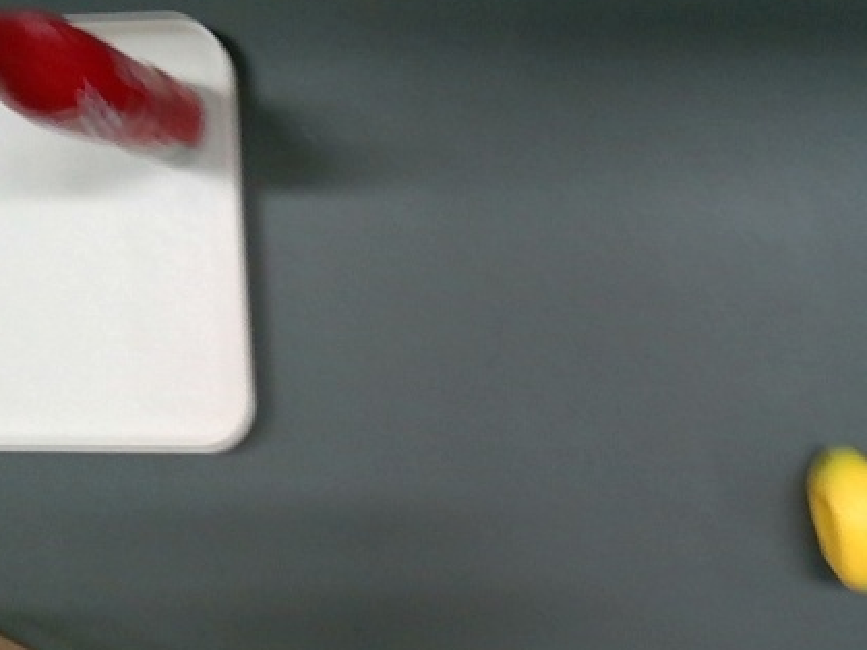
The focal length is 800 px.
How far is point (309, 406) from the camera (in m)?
0.522
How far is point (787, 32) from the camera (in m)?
0.476
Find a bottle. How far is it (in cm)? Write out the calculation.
Position in the image: (61, 75)
Endpoints: (13, 109), (61, 19)
Size in pixels = √((61 - 13)² + (109 - 19)²) = 102 px
Real size ≈ 5.0 cm
Distance = focal length · real size / size in pixels = 800 · 5.0 / 102 = 39.2 cm
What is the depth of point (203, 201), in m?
0.505
